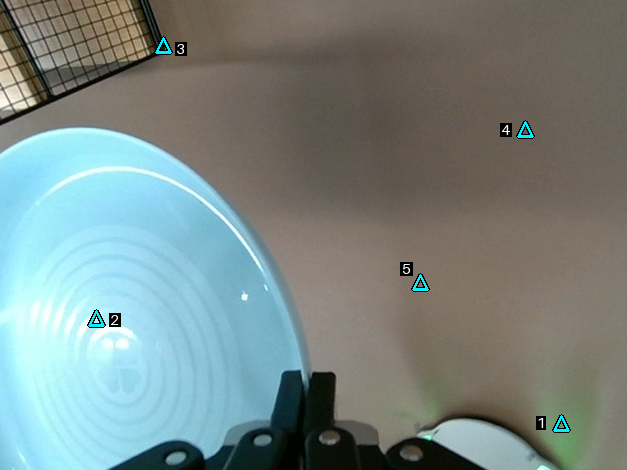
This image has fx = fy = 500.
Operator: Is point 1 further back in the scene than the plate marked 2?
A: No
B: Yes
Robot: B
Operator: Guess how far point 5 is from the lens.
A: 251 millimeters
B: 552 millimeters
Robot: B
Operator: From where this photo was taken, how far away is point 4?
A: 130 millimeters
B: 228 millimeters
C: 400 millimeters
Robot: C
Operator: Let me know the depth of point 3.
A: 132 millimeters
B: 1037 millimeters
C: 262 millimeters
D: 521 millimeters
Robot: D
